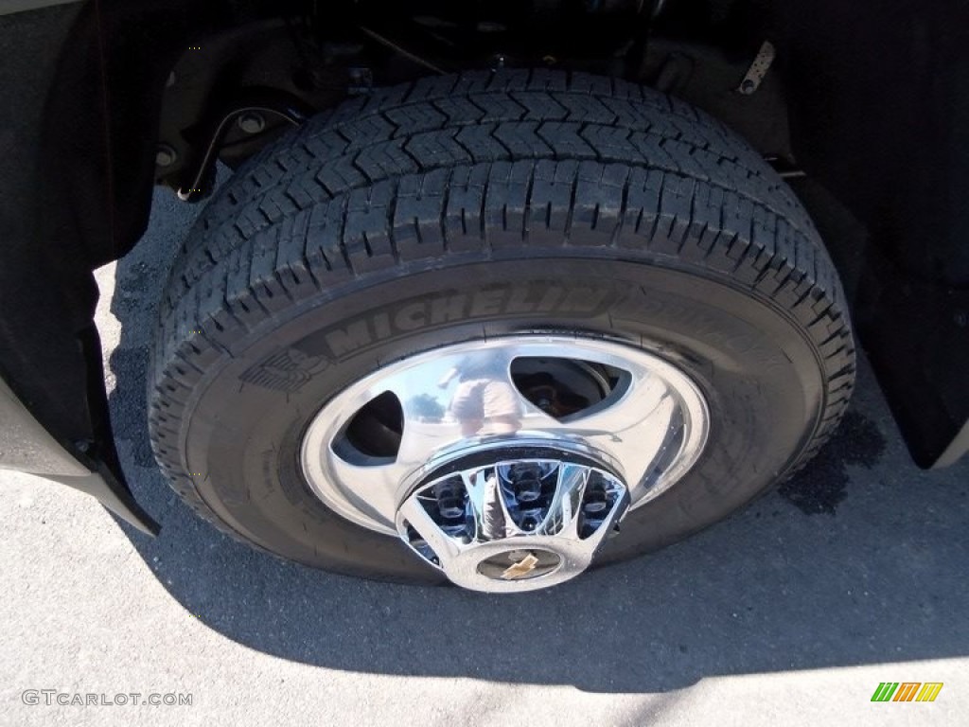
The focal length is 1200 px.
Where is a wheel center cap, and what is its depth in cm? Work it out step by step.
Pixel: (513, 519)
Opposite edges: (398, 532), (627, 505)
Apparent size = √((627 - 398)² + (532 - 505)²) = 231 px
Real size ≈ 28.1 cm
Distance = focal length × real size / apparent size = 1200 × 28.1 / 231 = 146.0 cm
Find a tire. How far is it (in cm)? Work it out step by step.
Pixel: (488, 245)
Opposite edges: (159, 328), (822, 255)
Apparent size = √((822 - 159)² + (328 - 255)²) = 667 px
Real size ≈ 71.6 cm
Distance = focal length × real size / apparent size = 1200 × 71.6 / 667 = 128.8 cm
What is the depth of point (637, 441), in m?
1.470
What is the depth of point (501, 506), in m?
1.438
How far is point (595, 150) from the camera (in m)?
1.253
